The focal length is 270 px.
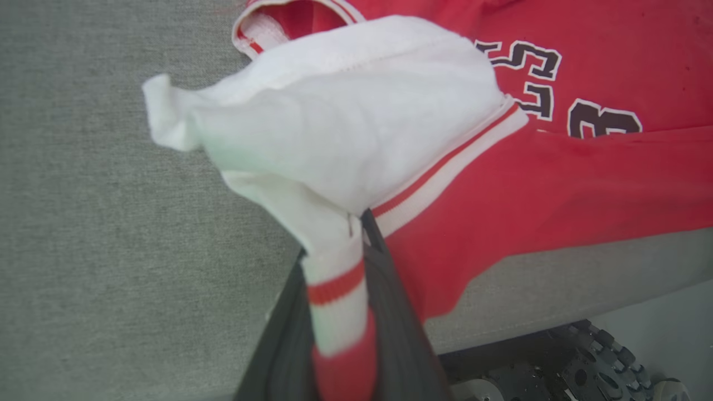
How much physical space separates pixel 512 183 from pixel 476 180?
21 mm

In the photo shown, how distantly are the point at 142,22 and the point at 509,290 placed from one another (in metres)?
0.267

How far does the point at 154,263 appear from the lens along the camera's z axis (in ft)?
0.442

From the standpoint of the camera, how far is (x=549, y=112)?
0.526 feet

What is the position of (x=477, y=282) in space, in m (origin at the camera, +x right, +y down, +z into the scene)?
(0.077, 0.058, 0.171)

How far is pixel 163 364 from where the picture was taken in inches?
5.22

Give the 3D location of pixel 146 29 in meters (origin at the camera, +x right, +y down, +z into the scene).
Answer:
(-0.111, -0.087, 0.141)

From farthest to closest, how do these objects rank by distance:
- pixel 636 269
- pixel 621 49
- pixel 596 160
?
1. pixel 636 269
2. pixel 621 49
3. pixel 596 160

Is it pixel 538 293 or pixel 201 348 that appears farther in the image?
pixel 538 293

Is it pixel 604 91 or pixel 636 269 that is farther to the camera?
pixel 636 269

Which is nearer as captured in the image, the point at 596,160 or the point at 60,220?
the point at 60,220

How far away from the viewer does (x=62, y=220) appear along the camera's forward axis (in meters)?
0.126

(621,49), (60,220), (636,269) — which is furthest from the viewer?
(636,269)

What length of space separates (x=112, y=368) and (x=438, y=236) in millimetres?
174

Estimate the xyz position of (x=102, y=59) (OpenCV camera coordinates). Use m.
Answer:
(-0.131, -0.068, 0.135)

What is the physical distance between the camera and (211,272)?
140mm

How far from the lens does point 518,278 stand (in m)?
0.176

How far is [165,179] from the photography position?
0.136m

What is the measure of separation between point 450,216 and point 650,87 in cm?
18.2

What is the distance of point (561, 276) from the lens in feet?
0.599

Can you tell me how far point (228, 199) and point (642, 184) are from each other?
0.790 feet

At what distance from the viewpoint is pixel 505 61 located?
0.157m

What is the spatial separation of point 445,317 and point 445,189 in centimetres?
8.6
